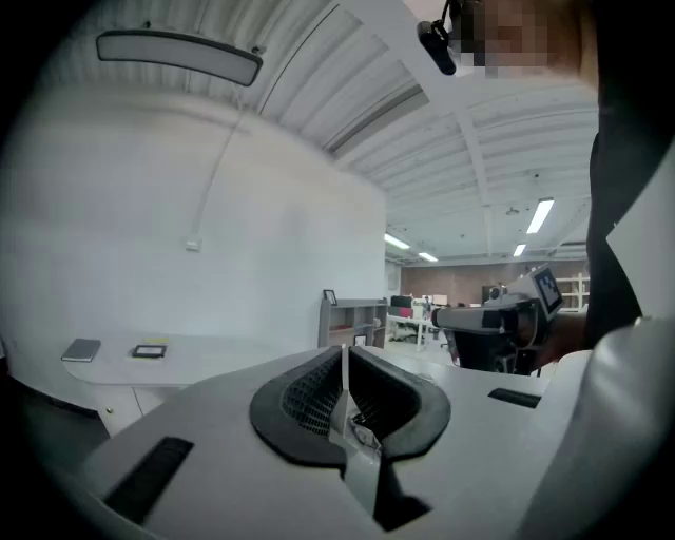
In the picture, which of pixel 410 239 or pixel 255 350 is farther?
pixel 410 239

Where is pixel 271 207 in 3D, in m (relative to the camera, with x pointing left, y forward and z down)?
(0.543, 1.140, -0.482)

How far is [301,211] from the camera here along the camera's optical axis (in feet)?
4.282

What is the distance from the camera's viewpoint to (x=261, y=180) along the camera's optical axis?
42.41 inches

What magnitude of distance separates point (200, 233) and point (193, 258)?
0.170 metres

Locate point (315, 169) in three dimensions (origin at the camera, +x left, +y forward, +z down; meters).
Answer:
(0.249, 1.409, -0.982)

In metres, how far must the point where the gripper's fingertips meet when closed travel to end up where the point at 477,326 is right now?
0.135

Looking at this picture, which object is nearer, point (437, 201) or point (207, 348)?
point (207, 348)

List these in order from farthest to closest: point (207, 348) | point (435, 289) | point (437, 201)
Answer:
1. point (435, 289)
2. point (437, 201)
3. point (207, 348)

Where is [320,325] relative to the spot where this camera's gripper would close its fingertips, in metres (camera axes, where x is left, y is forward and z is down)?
(0.198, 1.273, 0.456)

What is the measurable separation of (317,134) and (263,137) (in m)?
0.557

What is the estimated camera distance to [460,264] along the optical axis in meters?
4.436

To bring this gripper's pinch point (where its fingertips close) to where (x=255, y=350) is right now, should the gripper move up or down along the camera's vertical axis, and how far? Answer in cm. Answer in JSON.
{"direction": "down", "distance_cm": 54.9}

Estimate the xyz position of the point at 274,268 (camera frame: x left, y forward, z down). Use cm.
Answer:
(50.2, 115.3, -0.4)

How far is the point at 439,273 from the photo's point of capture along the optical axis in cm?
496.4

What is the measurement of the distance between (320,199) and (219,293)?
115.1 cm

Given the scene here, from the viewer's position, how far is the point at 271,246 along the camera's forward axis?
1.140 metres

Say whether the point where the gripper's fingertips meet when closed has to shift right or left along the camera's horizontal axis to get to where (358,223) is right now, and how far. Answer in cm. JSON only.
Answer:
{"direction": "right", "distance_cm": 18.3}

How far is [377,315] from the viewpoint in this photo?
1.804 meters

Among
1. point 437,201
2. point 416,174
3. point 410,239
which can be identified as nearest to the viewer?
point 416,174

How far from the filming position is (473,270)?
13.955ft

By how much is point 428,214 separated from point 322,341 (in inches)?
108.29

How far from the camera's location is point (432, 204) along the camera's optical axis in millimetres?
2315

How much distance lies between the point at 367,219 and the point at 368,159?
2.373 ft

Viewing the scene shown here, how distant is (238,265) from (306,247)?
55.8 centimetres

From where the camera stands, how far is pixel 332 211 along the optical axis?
1.534m
